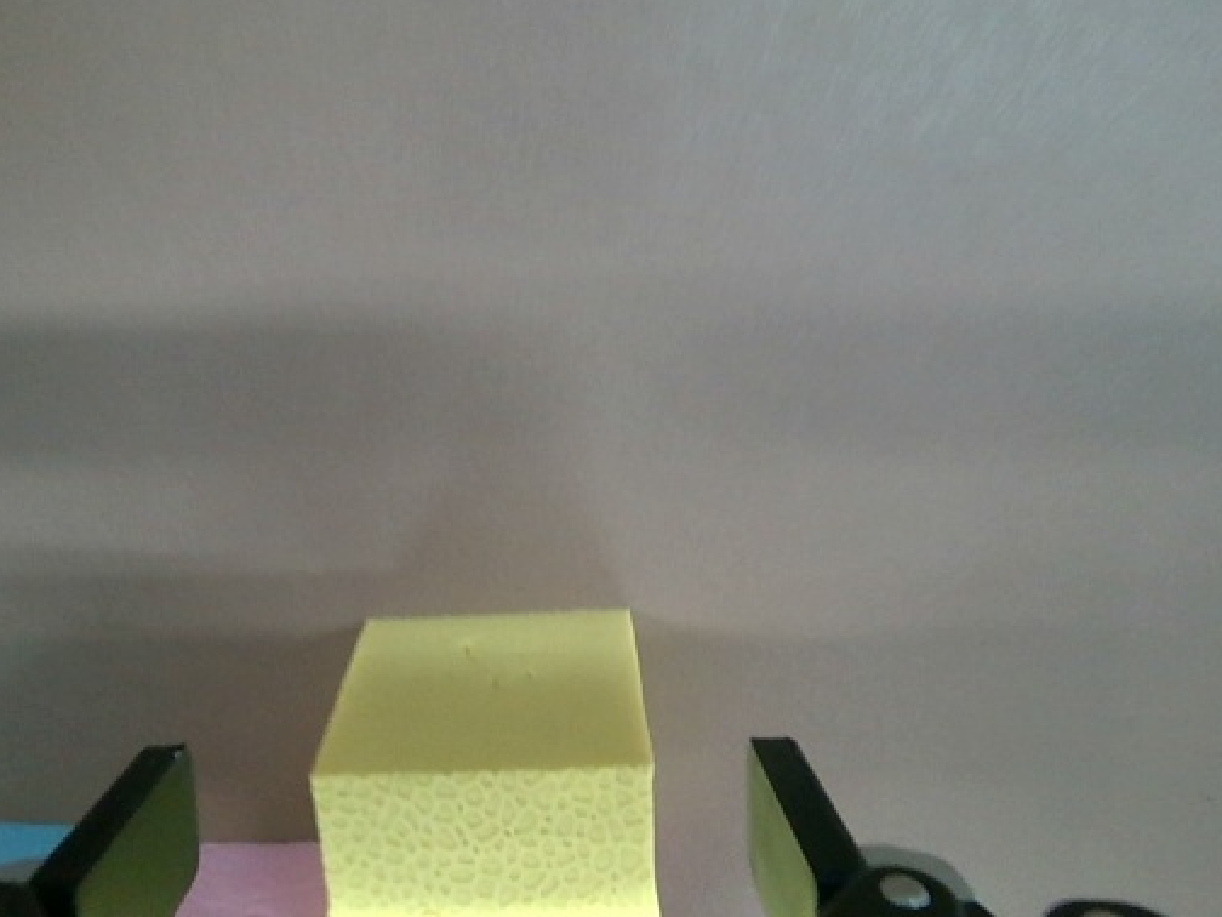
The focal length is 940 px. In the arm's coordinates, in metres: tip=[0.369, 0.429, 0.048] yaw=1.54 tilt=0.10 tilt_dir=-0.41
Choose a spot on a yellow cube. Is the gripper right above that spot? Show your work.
Yellow cube: at (483, 775)
Going straight down, the gripper lands at: (472, 757)
Offset right in the image ≈ 0.003 m
Offset up in the image ≈ 0.005 m
Image right, in the arm's axes = (cos(yaw), sin(yaw)) = (cos(1.54), sin(1.54)) = (0.031, 1.000)
Image up, in the arm's axes = (-sin(yaw), cos(yaw)) = (-1.000, 0.031)
Move = offset right × image right + offset up × image up = 0.003 × (0.031, 1.000) + 0.005 × (-1.000, 0.031) = (-0.005, 0.003) m
New position = tip + move = (0.369, 0.429) + (-0.005, 0.003) = (0.364, 0.432) m
Length of the move = √((-0.005)² + 0.003²) = 0.006 m
Lined up (within 0.02 m)? 0.006 < 0.02, so yes
